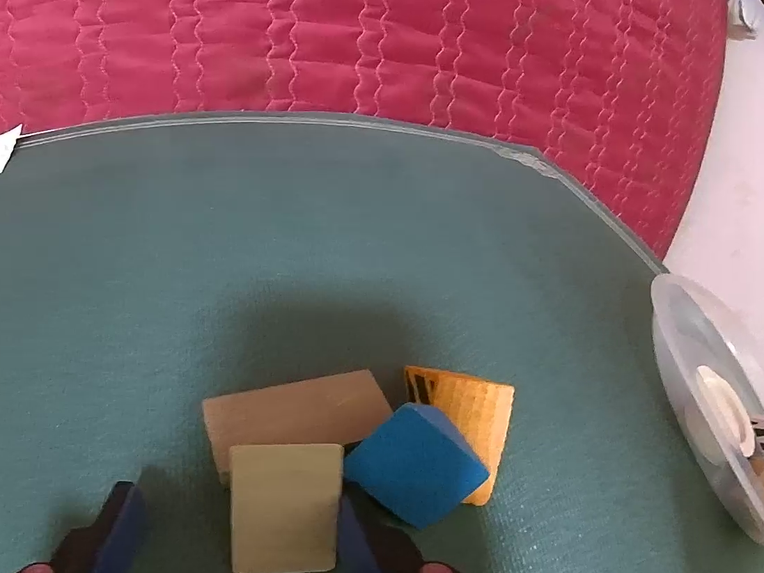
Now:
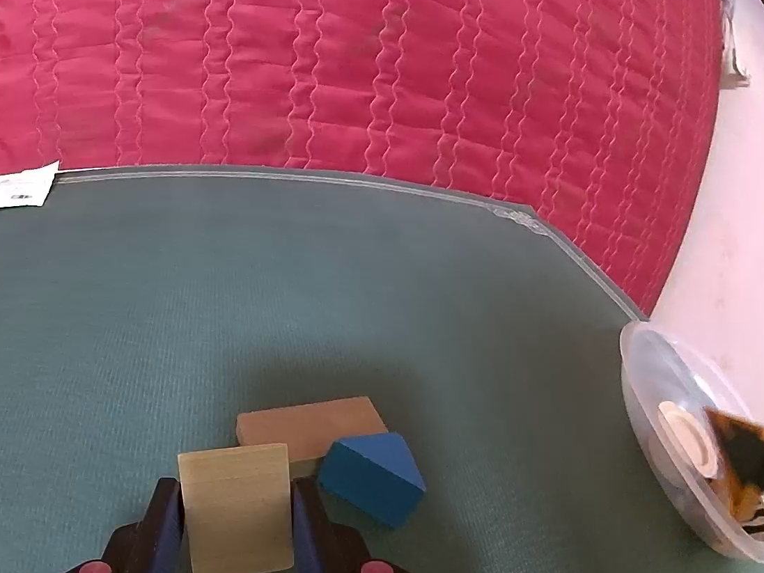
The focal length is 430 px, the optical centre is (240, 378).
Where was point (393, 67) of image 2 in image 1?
[380, 0]
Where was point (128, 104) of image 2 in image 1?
[91, 57]
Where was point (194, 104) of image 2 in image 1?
[163, 50]
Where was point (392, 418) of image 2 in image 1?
[398, 394]
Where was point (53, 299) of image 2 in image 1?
[1, 274]
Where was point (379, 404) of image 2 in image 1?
[381, 377]
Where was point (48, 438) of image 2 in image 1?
out of view
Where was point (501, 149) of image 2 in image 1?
[503, 86]
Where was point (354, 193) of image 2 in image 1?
[345, 133]
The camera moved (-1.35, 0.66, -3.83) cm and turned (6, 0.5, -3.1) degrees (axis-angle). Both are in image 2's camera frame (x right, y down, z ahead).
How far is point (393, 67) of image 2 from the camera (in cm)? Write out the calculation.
In image 1: (380, 0)
Lens distortion: too large to triangulate
Depth by eye ≈ 38.5 cm
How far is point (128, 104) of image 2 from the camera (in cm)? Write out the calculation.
In image 1: (91, 57)
Lens distortion: too large to triangulate
Depth by eye ≈ 40.4 cm
